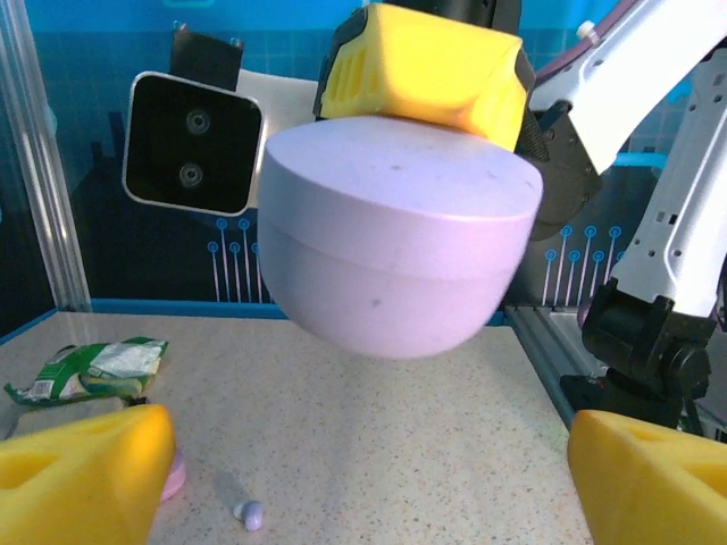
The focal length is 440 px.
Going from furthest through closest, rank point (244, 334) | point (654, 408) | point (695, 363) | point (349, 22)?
point (244, 334) > point (654, 408) > point (695, 363) > point (349, 22)

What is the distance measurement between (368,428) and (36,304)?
0.596 metres

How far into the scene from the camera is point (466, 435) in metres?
0.426

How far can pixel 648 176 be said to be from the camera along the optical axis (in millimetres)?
641

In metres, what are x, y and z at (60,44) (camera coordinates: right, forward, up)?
(-0.435, 0.629, 0.327)

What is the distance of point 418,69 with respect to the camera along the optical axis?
0.082 metres

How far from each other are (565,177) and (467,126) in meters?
0.184

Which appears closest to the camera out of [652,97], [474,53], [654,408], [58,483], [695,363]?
[58,483]

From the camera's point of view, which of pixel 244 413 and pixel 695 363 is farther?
pixel 244 413

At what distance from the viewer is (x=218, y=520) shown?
336mm

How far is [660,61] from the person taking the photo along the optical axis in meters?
0.258

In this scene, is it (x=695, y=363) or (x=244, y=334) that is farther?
(x=244, y=334)

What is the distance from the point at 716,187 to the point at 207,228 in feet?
2.111

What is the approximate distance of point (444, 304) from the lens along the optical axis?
5.4 cm

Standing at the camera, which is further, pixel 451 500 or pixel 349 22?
pixel 451 500

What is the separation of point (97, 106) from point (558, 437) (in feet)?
2.469

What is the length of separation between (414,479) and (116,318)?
529 millimetres

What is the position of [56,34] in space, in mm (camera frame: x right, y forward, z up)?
(-439, 626, 339)

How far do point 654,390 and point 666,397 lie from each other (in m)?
0.012

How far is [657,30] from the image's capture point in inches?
9.88

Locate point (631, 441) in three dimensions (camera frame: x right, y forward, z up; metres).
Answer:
(0.043, 0.070, -0.027)

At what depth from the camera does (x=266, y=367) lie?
54.4 centimetres

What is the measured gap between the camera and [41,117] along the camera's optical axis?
2.142 feet
